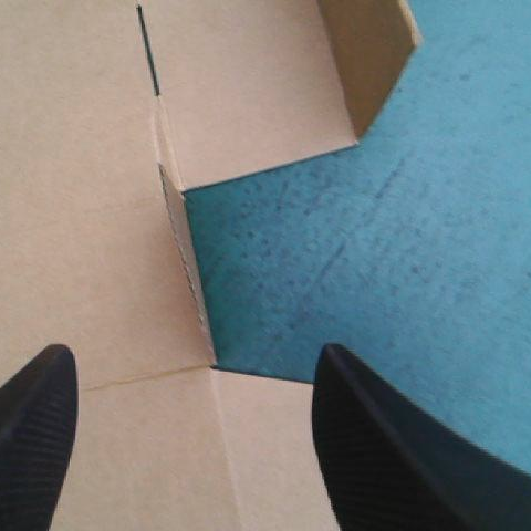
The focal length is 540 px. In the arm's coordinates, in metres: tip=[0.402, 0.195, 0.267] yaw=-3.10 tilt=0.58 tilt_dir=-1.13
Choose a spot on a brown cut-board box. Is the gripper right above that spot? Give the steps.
Brown cut-board box: pixel (13, 166)
Going straight down, the gripper lands at: (268, 354)
Error right in the image ≈ -0.162 m
Error up in the image ≈ 0.114 m
Image right, in the arm's axes = (cos(yaw), sin(yaw)) = (cos(-3.10), sin(-3.10)) = (-0.999, -0.042)
Image up, in the arm's axes = (-sin(yaw), cos(yaw)) = (0.042, -0.999)
Move = error right · image right + error up · image up = -0.162 · (-0.999, -0.042) + 0.114 · (0.042, -0.999) = (0.167, -0.107) m
Target = tip + move = (0.402, 0.195) + (0.167, -0.107) = (0.569, 0.088) m
Distance to move = √(0.167² + (-0.107)²) = 0.198 m
Lined up (within 0.02 m)? 0.198 ≥ 0.02, so no
